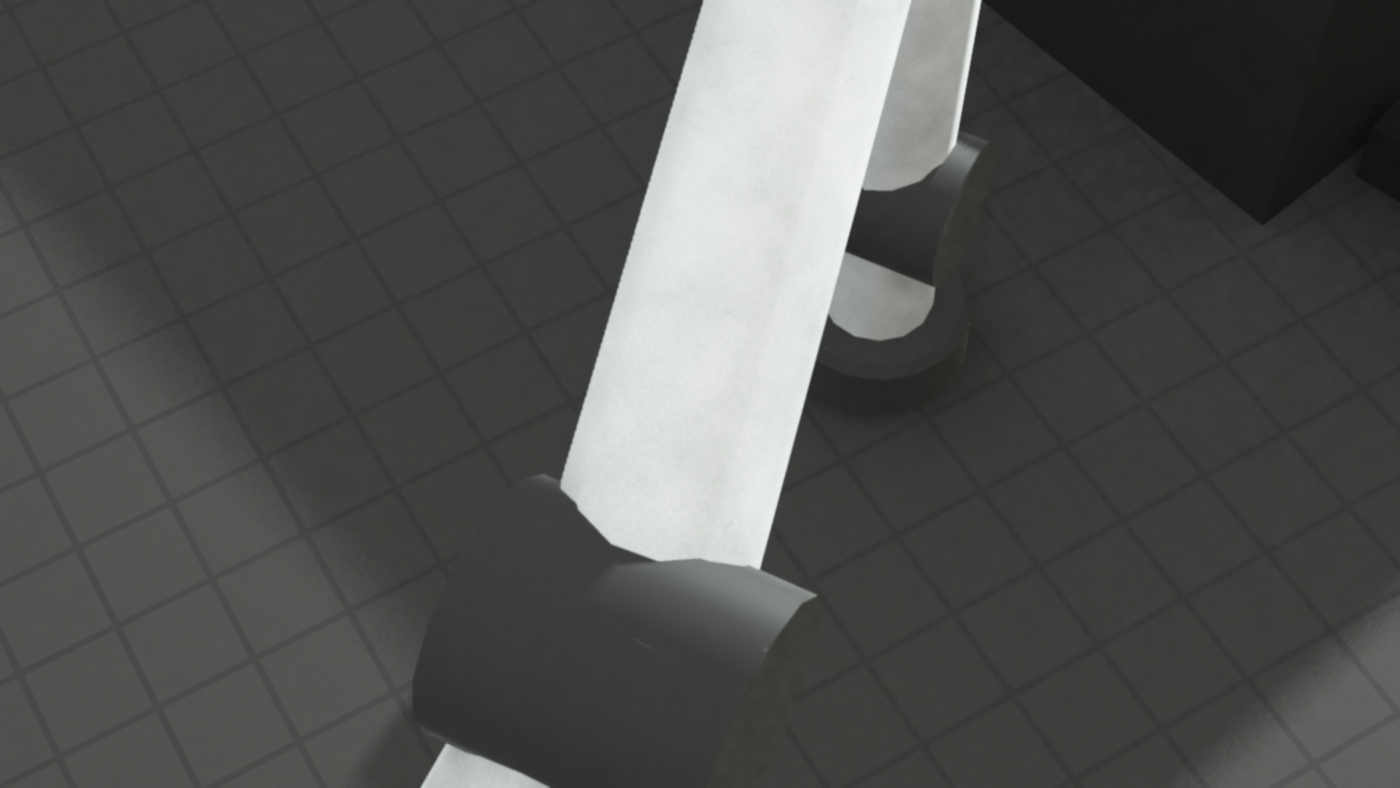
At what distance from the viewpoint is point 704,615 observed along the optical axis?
46.6 centimetres

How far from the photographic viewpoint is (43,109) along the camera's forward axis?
107.6 cm

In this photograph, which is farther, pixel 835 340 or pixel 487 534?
pixel 835 340

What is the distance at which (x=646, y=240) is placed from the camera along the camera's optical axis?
1.670 feet

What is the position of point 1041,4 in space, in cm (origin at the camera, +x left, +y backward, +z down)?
(-15.6, -106.6, -17.8)

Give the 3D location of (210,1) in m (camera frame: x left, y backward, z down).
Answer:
(0.233, -1.110, -0.187)

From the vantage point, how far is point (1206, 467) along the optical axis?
964 millimetres

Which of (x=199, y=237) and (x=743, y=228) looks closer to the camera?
(x=743, y=228)

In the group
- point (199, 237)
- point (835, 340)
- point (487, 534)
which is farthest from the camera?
point (199, 237)

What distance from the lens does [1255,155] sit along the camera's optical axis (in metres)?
1.005

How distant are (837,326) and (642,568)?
497 millimetres

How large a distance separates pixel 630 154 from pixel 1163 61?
24.0 centimetres

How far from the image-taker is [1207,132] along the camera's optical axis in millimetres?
1022

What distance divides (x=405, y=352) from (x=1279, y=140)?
383 millimetres

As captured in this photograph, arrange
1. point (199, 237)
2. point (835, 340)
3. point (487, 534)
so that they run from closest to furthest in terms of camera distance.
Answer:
point (487, 534) < point (835, 340) < point (199, 237)

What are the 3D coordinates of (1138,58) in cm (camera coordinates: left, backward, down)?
(-19.4, -103.1, -14.9)

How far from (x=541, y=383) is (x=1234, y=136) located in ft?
1.043

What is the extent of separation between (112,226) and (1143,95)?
46.5 centimetres

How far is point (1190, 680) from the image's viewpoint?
35.90 inches

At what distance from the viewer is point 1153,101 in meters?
1.041

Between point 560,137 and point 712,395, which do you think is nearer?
point 712,395

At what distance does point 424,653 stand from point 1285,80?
0.596 m

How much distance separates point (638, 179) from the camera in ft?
3.442
